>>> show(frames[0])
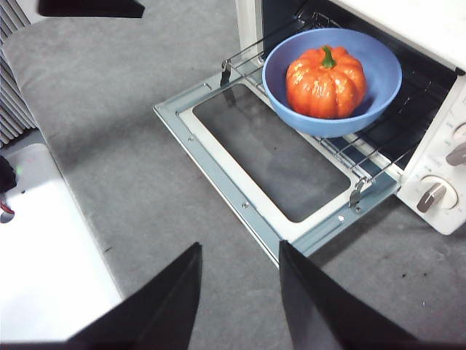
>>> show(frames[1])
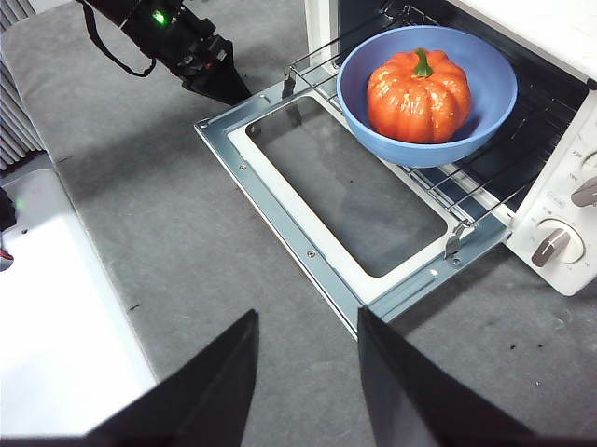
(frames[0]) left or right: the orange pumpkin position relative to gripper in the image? right
